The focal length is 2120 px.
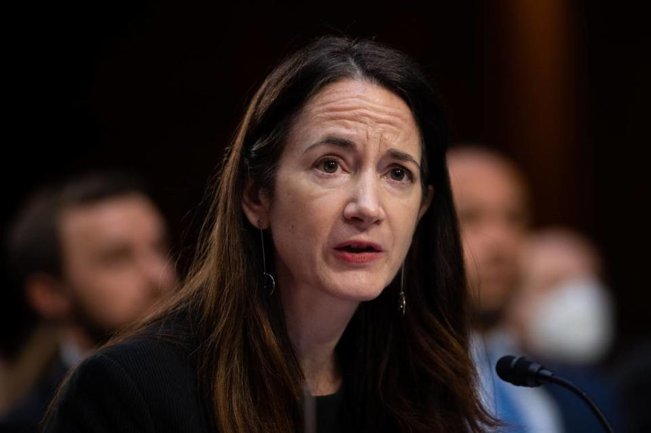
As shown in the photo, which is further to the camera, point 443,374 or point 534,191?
point 534,191

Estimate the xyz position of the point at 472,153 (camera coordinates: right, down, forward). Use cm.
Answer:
(64, -27, 921)

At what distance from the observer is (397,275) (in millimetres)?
5473

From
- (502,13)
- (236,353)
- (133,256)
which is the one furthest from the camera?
(502,13)

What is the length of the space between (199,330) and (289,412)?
0.94ft

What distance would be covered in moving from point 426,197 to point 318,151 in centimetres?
64

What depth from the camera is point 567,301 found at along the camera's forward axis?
40.6ft

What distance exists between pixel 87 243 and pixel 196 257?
2.92 m

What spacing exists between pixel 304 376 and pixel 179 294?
0.36 metres

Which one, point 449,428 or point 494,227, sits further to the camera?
point 494,227

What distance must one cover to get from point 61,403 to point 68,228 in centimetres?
386

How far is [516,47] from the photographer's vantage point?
1484cm

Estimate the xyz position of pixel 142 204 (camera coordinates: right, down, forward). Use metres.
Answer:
(-0.73, -0.05, 8.39)

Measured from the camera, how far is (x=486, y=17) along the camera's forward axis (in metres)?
14.5

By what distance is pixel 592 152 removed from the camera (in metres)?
15.5

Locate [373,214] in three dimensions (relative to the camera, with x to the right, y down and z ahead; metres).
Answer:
(0.11, -0.01, 4.73)

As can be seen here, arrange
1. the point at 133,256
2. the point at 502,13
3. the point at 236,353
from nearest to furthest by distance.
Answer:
the point at 236,353
the point at 133,256
the point at 502,13

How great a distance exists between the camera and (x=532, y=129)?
15.1 meters

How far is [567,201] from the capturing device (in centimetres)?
1537

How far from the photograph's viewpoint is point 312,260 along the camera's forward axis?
15.8 ft

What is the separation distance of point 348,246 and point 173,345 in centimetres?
46

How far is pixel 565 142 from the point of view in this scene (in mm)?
15234

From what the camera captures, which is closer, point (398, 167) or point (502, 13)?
point (398, 167)
